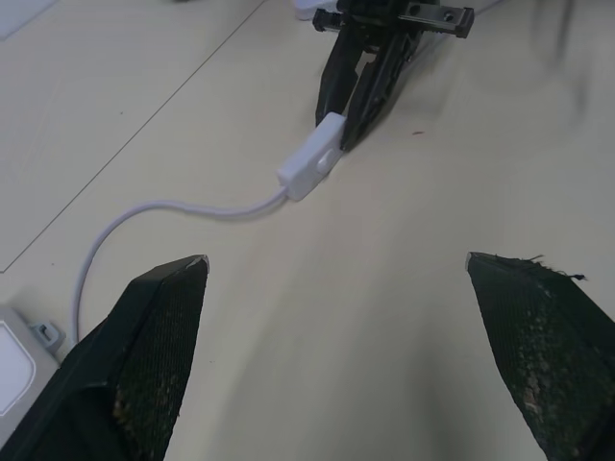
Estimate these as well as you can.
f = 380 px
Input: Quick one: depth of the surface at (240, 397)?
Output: Looks like 7.0 in.
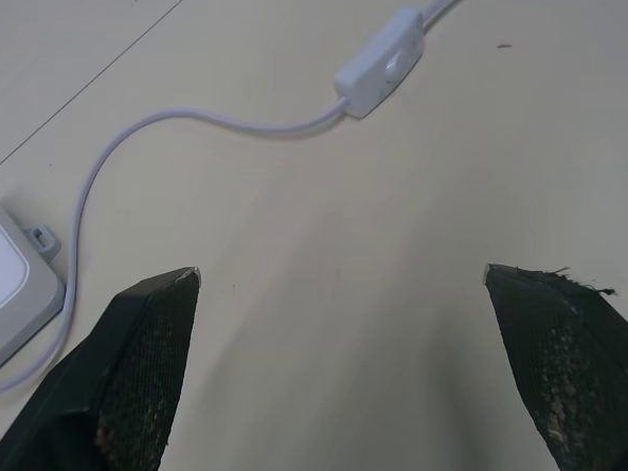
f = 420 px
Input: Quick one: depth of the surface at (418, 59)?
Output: Looks like 8.8 in.
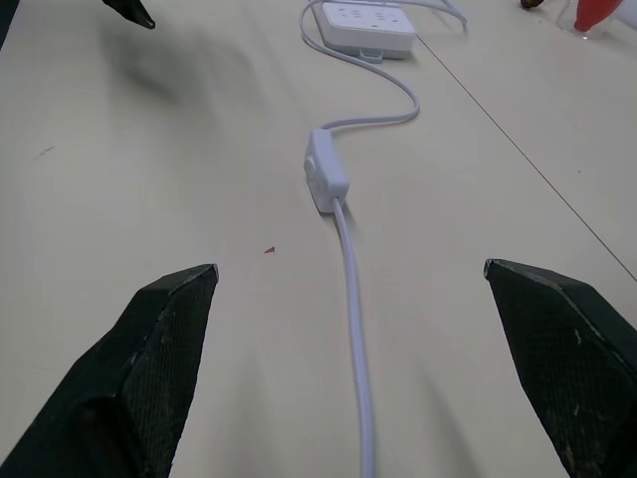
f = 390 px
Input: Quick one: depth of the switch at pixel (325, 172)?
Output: Looks like 9.1 in.
